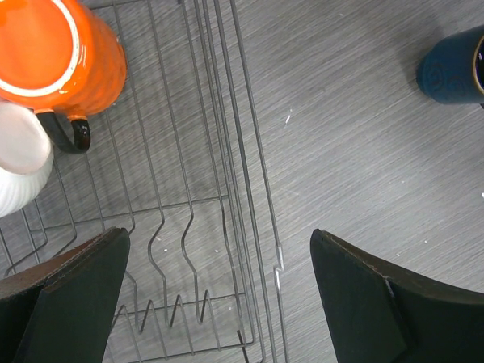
Would you be wrong to say the orange mug is in neither the centre nor the right of the picture?
no
To push the orange mug toward the gripper, which side of it should your hand go on, right or left, as seen from the camera?
left
